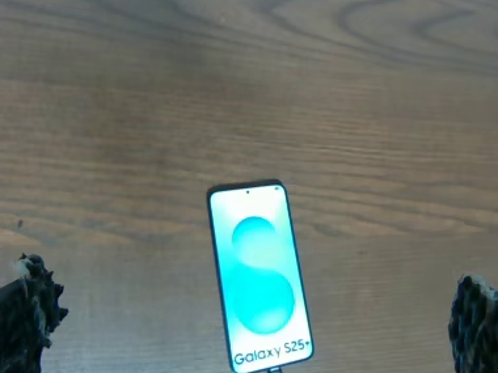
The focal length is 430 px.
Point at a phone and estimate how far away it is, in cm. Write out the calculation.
Pixel: (256, 251)
Endpoints: (243, 184), (274, 366)
Apparent span = sqrt((274 - 243)^2 + (366 - 184)^2) = 185 px
Real span: about 15.9 cm
Distance from the camera = focal length * real span / apparent span = 430 * 15.9 / 185 = 37.0 cm
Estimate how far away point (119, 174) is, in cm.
37.4
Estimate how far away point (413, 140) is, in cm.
47.2
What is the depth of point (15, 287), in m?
0.086
